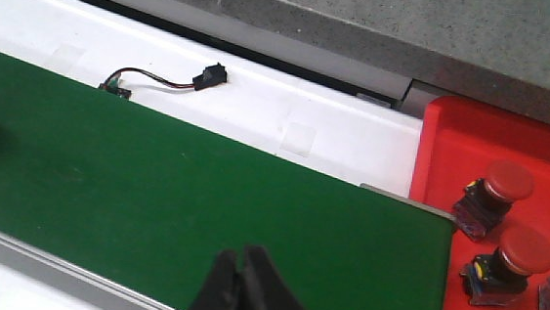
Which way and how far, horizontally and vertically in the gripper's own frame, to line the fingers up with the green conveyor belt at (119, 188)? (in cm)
left 9.4 / down 8.1
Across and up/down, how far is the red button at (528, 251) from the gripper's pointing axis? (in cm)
right 20.6 / down 11.8
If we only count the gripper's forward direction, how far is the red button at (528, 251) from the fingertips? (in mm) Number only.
209
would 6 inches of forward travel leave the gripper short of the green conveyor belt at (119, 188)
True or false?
True.
